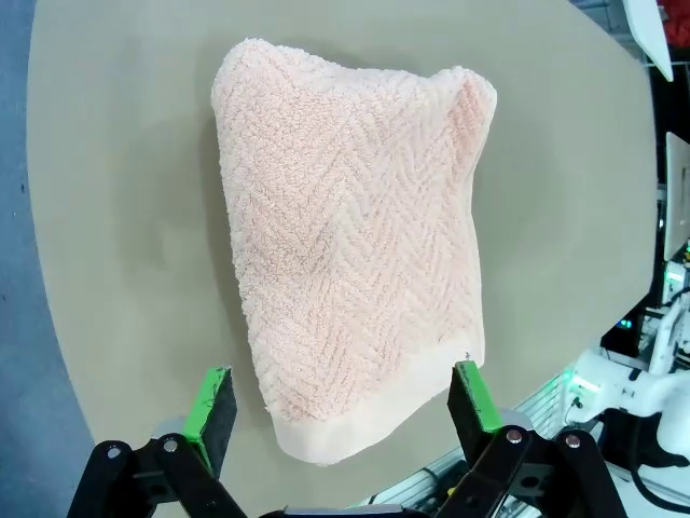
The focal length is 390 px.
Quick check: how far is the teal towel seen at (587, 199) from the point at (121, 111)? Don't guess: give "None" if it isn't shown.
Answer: None
Locate the towel and estimate the distance from the camera (cm). Don't guess: give "None" if it isn't shown.
Answer: (356, 243), 22.4 cm
